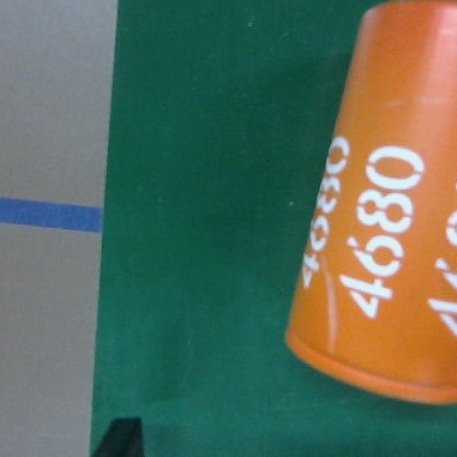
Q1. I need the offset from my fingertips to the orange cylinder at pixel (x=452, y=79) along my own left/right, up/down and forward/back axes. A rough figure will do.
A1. right: 3 centimetres / up: 9 centimetres / back: 3 centimetres

